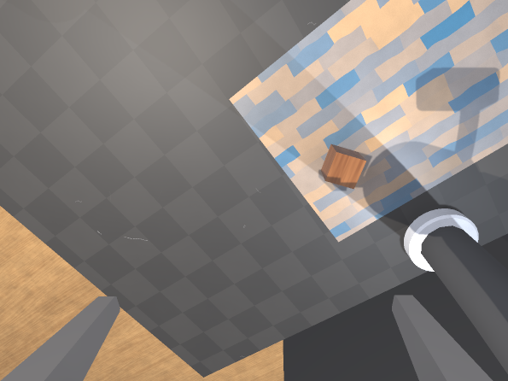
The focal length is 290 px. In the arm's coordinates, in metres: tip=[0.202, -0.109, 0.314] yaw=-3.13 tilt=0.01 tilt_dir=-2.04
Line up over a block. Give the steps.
Block: pixel (342, 167)
Going straight down, the gripper lands at: (269, 139)
Error right in the picture ≈ 0.082 m
Error up in the picture ≈ -0.025 m
Picture right, in the arm's axes = (cos(yaw), sin(yaw)) = (cos(-3.13), sin(-3.13)) = (-1.000, -0.012)
Picture up, in the arm's axes = (-sin(yaw), cos(yaw)) = (0.012, -1.000)
Move = error right × picture right + error up × picture up = 0.082 × (-1.000, -0.012) + (-0.025) × (0.012, -1.000) = (-0.082, 0.024) m
New position = tip + move = (0.202, -0.109) + (-0.082, 0.024) = (0.120, -0.085) m
Length of the move = √((-0.082)² + 0.024²) = 0.085 m
Lined up to begin with (within 0.02 m)? 0.085 ≥ 0.02, so no
